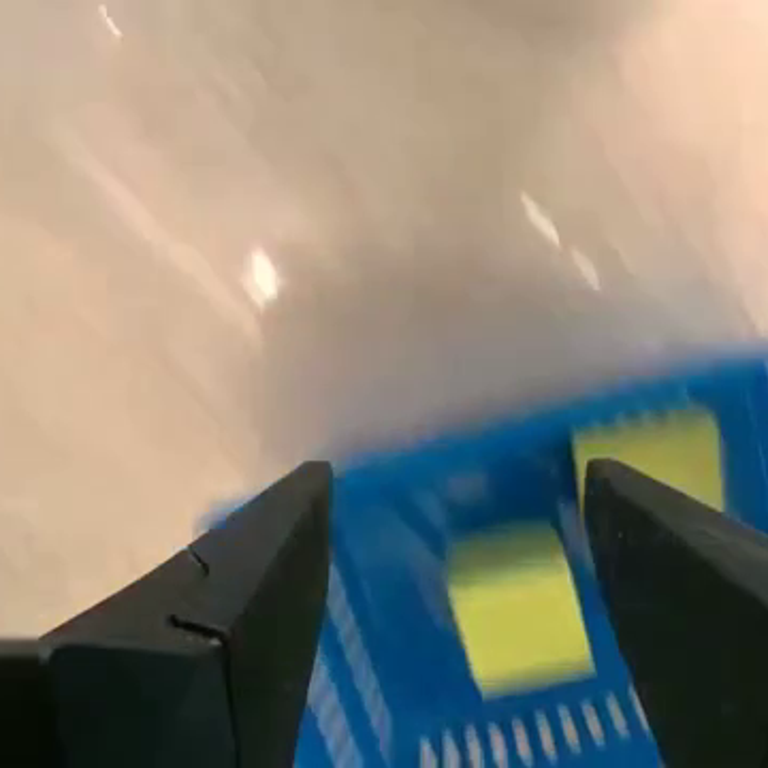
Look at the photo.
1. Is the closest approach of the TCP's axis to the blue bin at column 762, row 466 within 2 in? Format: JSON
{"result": false}
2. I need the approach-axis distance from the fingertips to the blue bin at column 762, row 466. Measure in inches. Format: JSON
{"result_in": 3.1}
